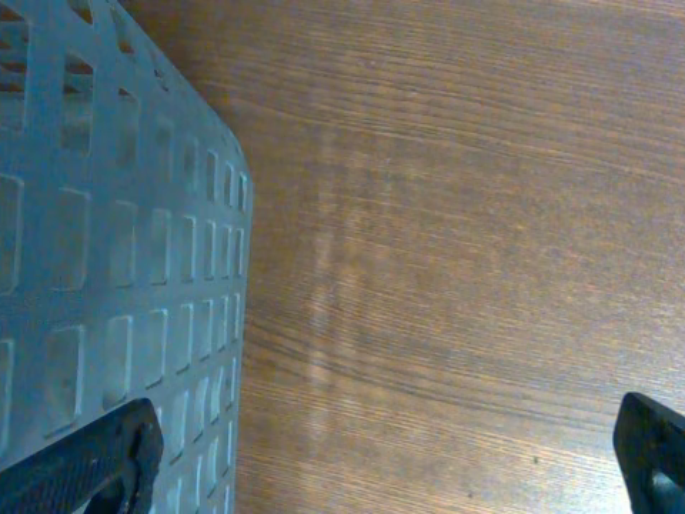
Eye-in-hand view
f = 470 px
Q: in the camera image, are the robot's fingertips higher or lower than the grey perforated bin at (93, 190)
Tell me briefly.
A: In the camera image, the robot's fingertips appear lower than the grey perforated bin at (93, 190).
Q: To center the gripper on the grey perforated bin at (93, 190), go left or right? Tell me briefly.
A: The grey perforated bin? left.
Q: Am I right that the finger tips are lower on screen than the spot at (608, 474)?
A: No.
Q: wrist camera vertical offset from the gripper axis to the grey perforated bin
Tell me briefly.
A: Approximately 3.2 cm up.
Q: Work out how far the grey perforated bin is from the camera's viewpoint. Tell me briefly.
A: Depth: 13.1 cm.
